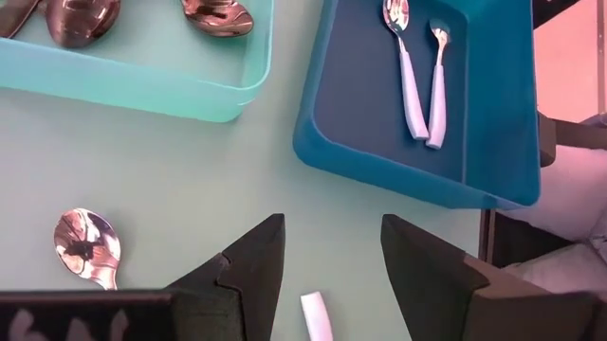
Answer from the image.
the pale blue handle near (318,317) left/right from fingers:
Left: 2 mm.
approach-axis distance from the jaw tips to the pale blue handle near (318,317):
67 mm.
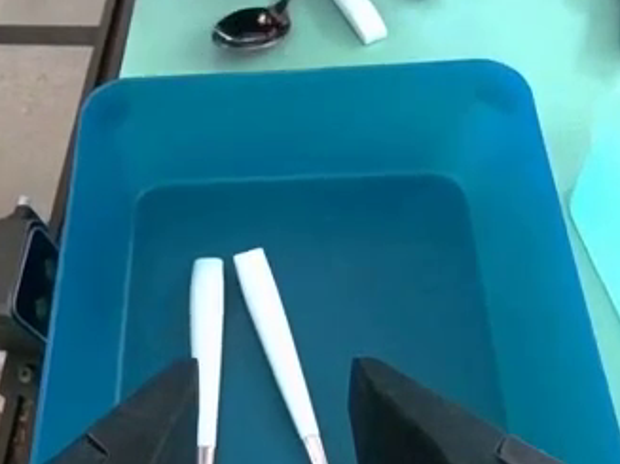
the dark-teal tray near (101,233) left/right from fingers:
Left: 67 mm.
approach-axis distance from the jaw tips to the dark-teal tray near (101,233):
166 mm.
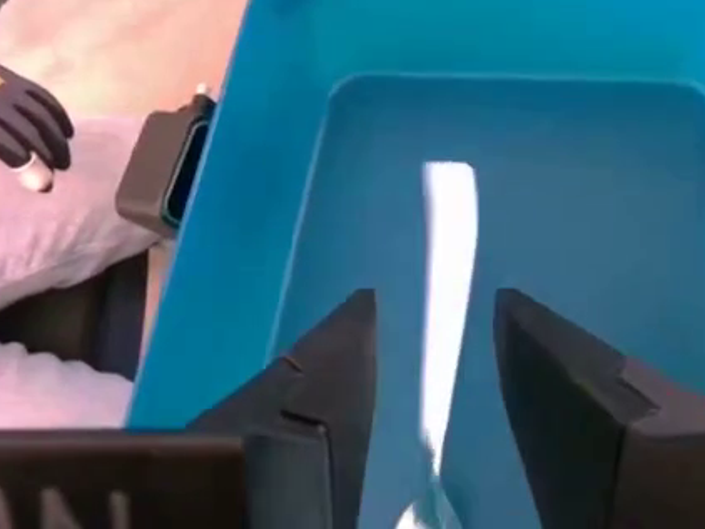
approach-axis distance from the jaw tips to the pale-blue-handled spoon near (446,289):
97 mm.
